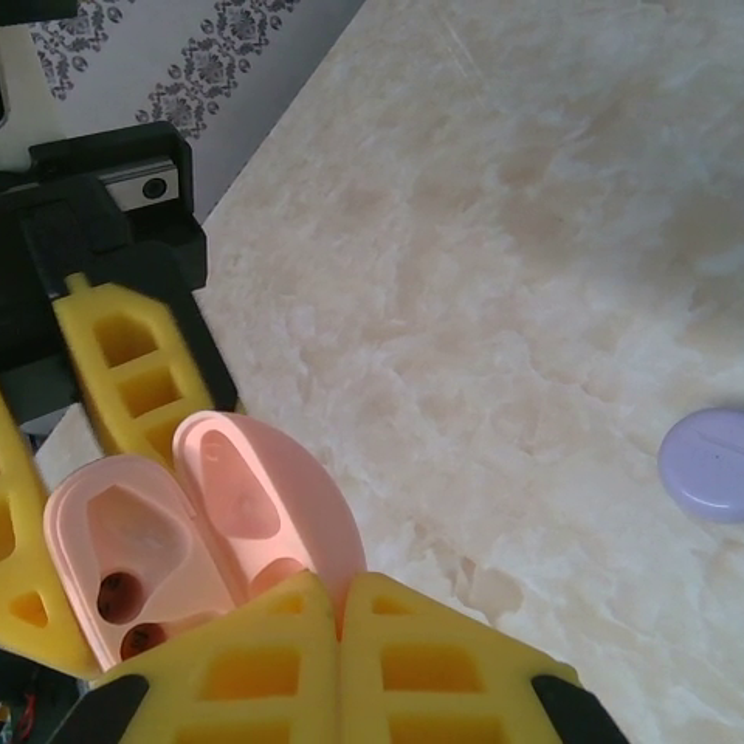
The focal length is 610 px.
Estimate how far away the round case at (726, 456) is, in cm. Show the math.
Real span ~ 4.7 cm
Edge pixels: (726, 409), (726, 523)
Span in the image = 523 - 409 = 114 px
Distance from the camera = focal length * real span / span in the image = 610 * 4.7 / 114 = 25.1 cm
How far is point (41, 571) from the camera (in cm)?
10.0
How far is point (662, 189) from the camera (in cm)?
34.1
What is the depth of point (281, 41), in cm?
70.4
